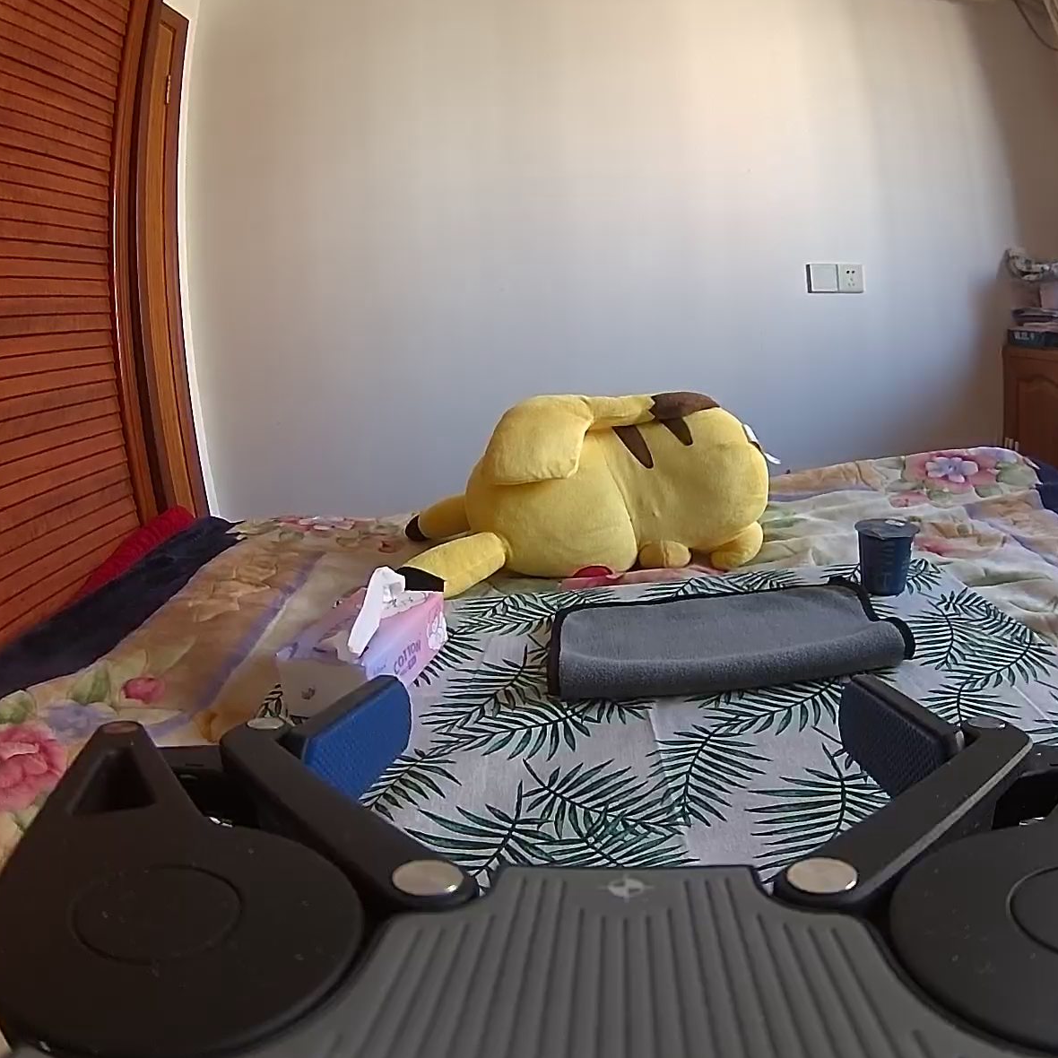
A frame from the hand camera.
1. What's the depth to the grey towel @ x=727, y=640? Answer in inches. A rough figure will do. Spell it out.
Twenty-two inches.
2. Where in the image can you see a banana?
No banana in view.
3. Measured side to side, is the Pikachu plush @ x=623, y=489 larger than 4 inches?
Yep.
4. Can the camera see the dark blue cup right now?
Yep.
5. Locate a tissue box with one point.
x=394, y=637
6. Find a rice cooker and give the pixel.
Can't see any rice cooker.
